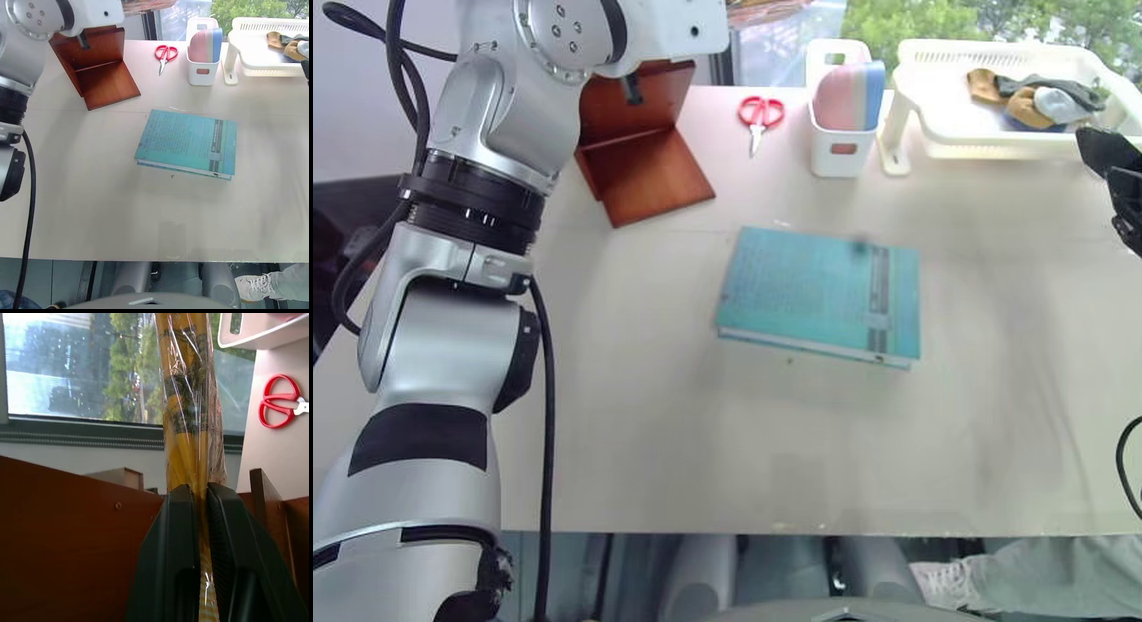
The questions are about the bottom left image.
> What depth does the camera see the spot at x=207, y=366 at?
11.2 centimetres.
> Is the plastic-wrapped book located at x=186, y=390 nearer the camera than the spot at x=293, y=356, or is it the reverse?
The plastic-wrapped book located at x=186, y=390.
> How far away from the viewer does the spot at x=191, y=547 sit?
6.3 centimetres.
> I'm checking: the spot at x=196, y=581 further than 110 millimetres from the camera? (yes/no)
No.
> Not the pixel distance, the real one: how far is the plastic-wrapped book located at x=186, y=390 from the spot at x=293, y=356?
35.9 centimetres.
